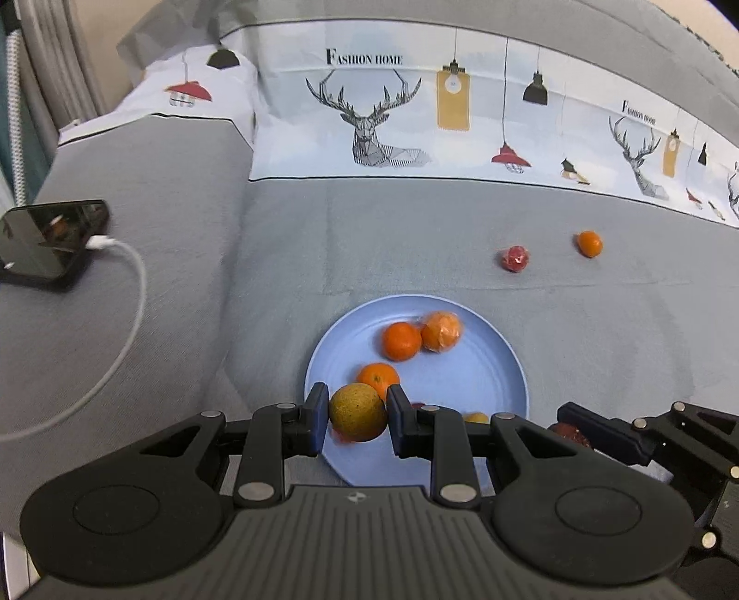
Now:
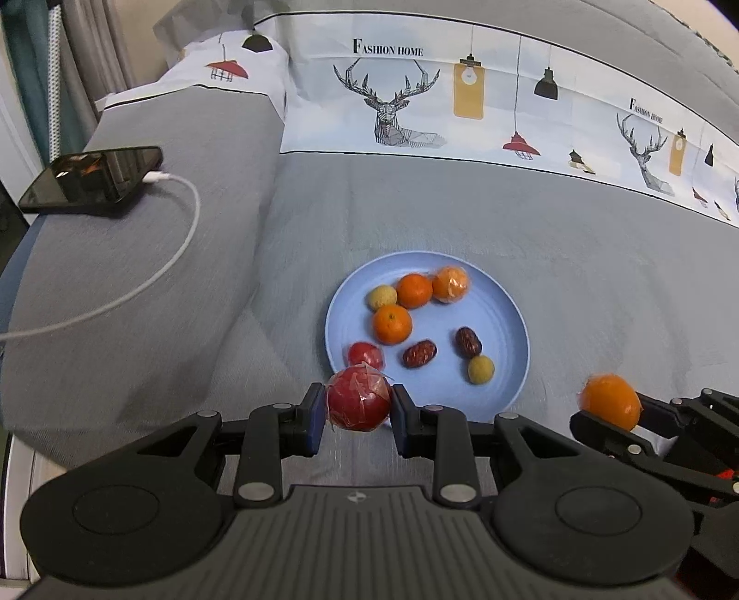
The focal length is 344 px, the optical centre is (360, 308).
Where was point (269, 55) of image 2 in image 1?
[235, 71]
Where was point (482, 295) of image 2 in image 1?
[475, 339]
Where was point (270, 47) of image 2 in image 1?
[237, 63]
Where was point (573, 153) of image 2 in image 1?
[565, 162]
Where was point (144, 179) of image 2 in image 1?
[87, 245]
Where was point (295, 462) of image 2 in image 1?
hidden
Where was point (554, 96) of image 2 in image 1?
[544, 101]
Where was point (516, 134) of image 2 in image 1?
[505, 145]
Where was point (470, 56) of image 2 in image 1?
[453, 62]
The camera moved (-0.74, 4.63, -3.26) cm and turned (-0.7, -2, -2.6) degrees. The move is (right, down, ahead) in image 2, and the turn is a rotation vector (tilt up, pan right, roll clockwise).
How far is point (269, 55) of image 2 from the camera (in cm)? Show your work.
In image 1: (235, 71)
Lens distortion: too large to triangulate
Estimated depth: about 44.8 cm
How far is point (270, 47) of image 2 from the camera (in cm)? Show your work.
In image 1: (237, 63)
Lens distortion: too large to triangulate
Estimated depth: about 45.4 cm
